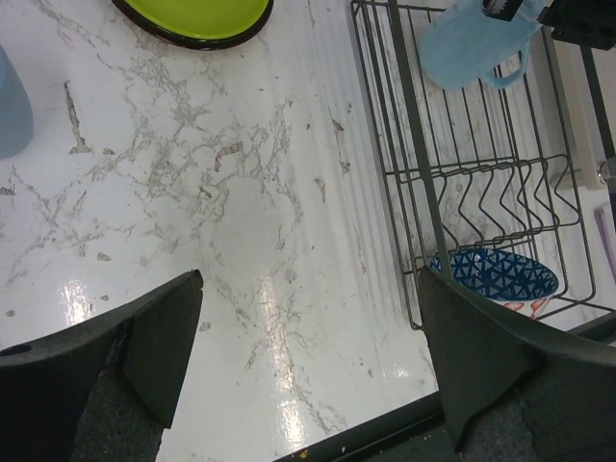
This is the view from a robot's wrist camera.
To center on the blue patterned bowl at (510,279), the arm must translate right.
To grasp the lime green plate at (199,24), the jaws have to slide left.
The along-axis distance from the fingertips to the plain light blue cup at (15,111) works out to 13.4 cm.
Measured left/right from the fingertips, the plain light blue cup at (15,111) sits 19.1 cm to the left.
The gripper's remaining advance to be level with the blue patterned bowl at (510,279) is 13.8 cm.
